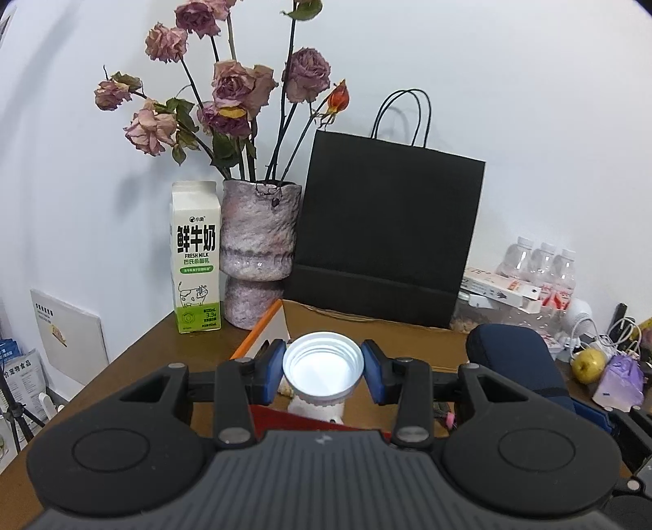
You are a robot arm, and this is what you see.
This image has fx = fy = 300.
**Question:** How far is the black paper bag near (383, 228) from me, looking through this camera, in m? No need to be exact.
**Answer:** Approximately 0.42 m.

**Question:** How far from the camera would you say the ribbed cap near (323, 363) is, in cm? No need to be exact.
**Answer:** It's 13 cm away.

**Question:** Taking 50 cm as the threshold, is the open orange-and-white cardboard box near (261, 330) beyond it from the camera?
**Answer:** No

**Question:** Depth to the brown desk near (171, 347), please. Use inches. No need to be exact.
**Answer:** Looks like 16 in.

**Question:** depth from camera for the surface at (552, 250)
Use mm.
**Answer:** Close to 468 mm.

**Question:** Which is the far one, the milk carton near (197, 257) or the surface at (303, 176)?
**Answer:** It's the surface at (303, 176).

